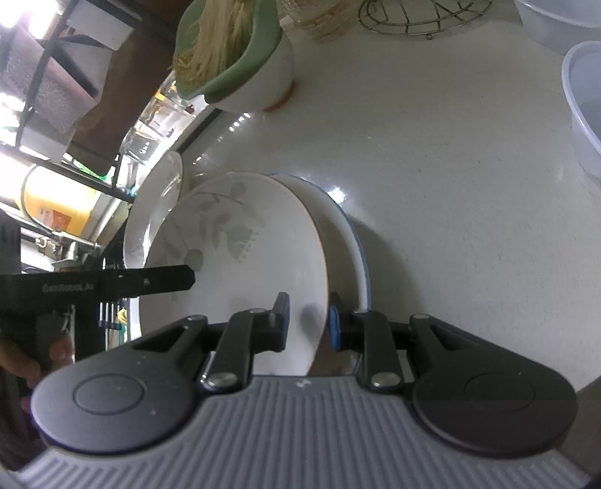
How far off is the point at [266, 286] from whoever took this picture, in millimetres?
The point at [266, 286] sits 185 mm from the camera.
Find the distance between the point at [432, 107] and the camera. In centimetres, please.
The range from the camera to the point at [432, 107] is 18.4 cm.
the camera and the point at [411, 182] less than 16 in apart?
Yes
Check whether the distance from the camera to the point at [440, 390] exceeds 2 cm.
Yes
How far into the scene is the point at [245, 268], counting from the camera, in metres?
The distance from the camera to the point at [245, 268] is 0.198 m.
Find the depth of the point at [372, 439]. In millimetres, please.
From the viewpoint of this photo, the point at [372, 439] is 37 mm away.
